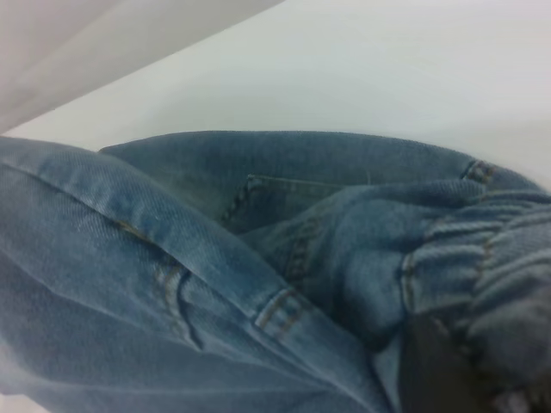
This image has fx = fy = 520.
**Question:** Which of these two is further from the camera: the point at <395, 151>, the point at <95, 96>?
**Answer:** the point at <95, 96>

**Question:** Which would the camera see as farther away: the point at <257, 82> or the point at <364, 82>?
**Answer:** the point at <257, 82>

**Question:** Is the point at <472, 127> more in the foreground than the point at <226, 64>? Return a boolean.
**Answer:** true

**Question:** how far away is the point at <400, 176> from the camera in this shot
Use cm. Roughly is fine.
**Answer:** 27 centimetres

**Question:** Calculate the distance from the point at <257, 82> to the point at <95, 96>. Use cm. Roughly is fine.
**Answer:** 28 centimetres

**Question:** If I drew a straight line from the point at <400, 176> to the point at <472, 127>, how long would it be? Use cm. Roughly is fine.
**Answer:** 4 centimetres

